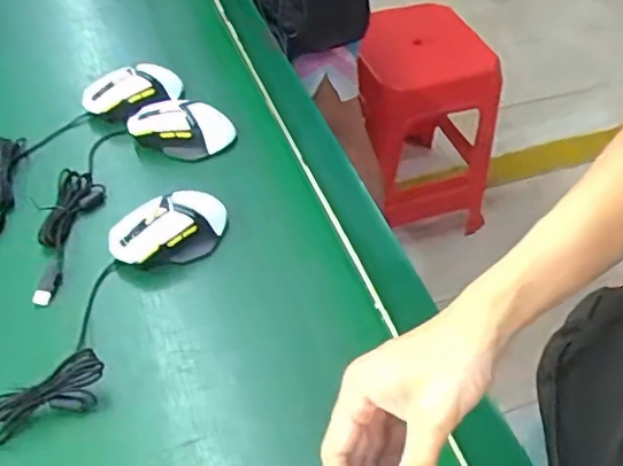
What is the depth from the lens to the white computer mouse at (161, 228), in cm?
65.5
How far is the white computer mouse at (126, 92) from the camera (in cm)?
78.9
